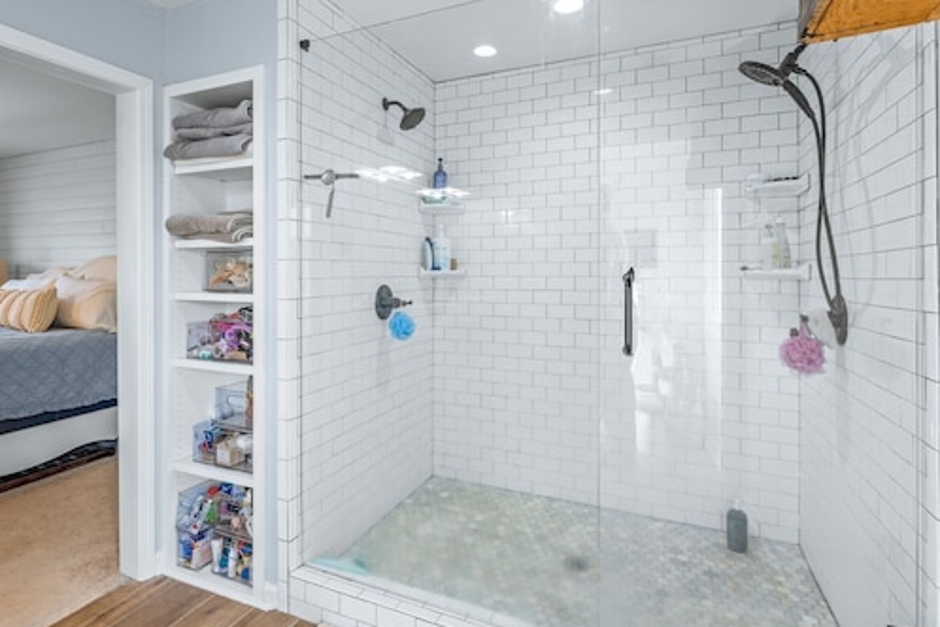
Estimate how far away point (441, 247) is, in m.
2.752
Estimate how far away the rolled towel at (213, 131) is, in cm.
219.6
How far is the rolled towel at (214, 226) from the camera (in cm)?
218.2
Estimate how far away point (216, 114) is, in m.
2.184
